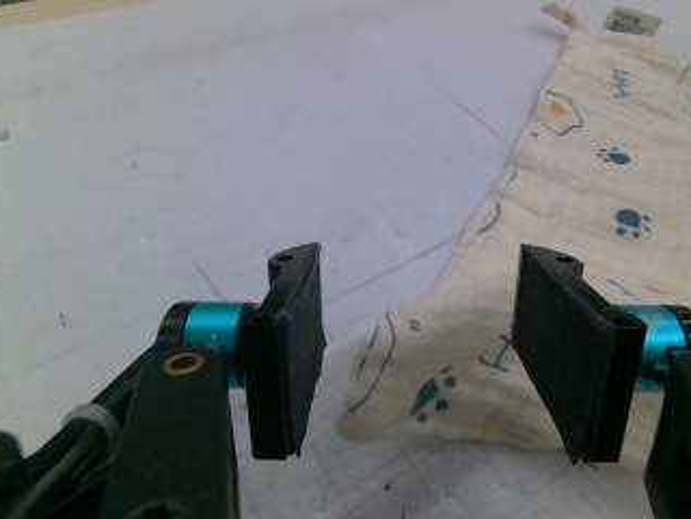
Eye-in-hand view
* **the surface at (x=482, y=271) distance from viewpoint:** 166 mm
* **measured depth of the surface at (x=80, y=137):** 203 mm
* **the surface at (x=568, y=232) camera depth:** 181 mm
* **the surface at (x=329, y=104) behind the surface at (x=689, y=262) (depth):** 52 mm
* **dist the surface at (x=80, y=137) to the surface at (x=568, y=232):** 205 mm
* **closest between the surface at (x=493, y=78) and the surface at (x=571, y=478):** The surface at (x=571, y=478)
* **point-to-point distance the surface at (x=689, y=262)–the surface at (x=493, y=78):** 135 mm
